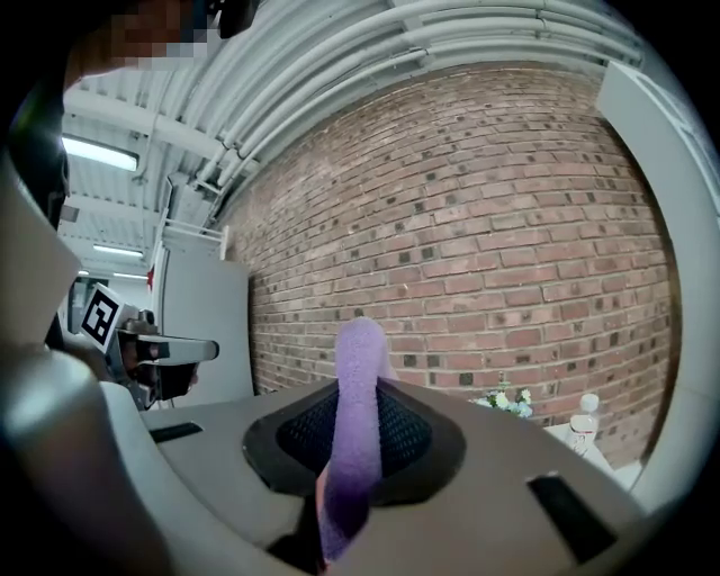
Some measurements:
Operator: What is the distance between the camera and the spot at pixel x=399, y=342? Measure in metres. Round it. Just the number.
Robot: 0.56
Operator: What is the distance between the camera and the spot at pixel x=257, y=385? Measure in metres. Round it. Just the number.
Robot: 1.00
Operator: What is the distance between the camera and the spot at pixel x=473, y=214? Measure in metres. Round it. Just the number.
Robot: 0.47
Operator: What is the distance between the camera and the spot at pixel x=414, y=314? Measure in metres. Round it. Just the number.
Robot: 0.55
